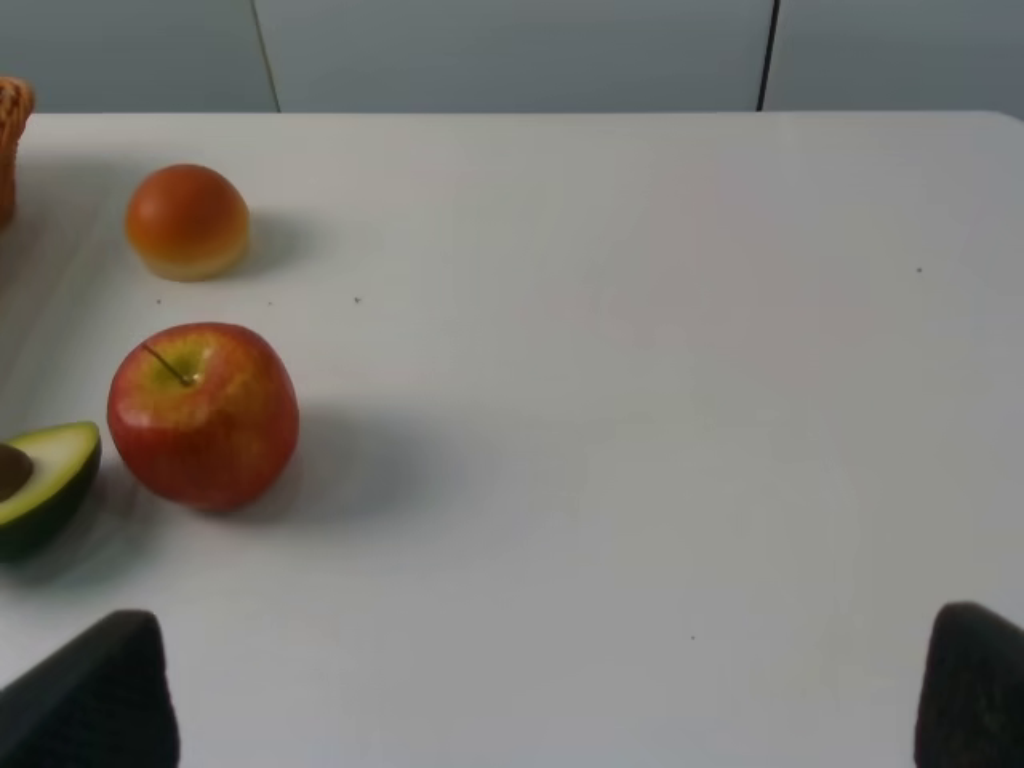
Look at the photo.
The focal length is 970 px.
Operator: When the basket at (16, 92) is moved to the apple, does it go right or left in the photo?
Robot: right
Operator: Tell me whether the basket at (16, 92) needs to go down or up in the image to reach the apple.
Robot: down
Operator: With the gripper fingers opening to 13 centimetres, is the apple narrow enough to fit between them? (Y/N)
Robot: Y
